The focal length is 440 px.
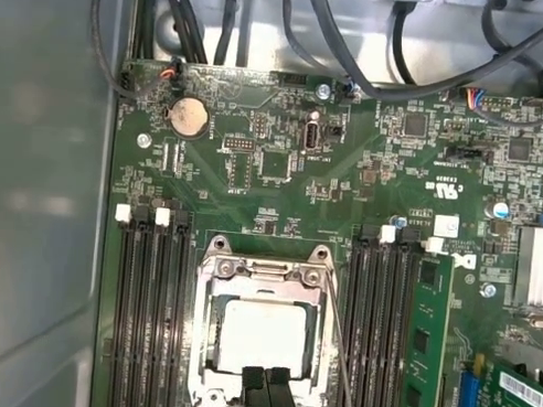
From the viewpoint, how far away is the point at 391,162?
24.3 cm

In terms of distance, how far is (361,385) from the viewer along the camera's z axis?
238 mm

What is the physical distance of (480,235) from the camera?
24.6cm

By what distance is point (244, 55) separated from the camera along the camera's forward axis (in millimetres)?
254

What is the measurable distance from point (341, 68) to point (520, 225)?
13.1 cm

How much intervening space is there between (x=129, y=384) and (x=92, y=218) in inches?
3.63

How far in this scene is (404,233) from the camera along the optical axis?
0.224m

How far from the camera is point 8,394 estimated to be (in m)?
0.148

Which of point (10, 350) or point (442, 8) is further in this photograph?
point (442, 8)

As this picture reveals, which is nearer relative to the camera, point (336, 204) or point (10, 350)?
point (10, 350)

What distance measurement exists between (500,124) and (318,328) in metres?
0.148

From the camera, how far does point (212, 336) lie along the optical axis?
0.233 meters

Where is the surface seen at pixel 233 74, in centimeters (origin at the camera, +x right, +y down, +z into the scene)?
(-2.1, -7.0, 23.9)

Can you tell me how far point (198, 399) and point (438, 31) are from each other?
0.248 meters

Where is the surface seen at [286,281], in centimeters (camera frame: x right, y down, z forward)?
(0.8, 4.1, 23.2)

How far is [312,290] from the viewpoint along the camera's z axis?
23.2cm

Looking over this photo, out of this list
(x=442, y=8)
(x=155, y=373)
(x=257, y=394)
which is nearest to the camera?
(x=257, y=394)

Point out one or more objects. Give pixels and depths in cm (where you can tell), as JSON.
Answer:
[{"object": "thin wire locking lever", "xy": [341, 346]}, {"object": "grey case wall", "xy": [12, 222], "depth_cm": 14.0}, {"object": "green card", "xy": [430, 354], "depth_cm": 21.6}, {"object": "silvery cpu cover", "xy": [267, 274], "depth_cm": 23.2}]
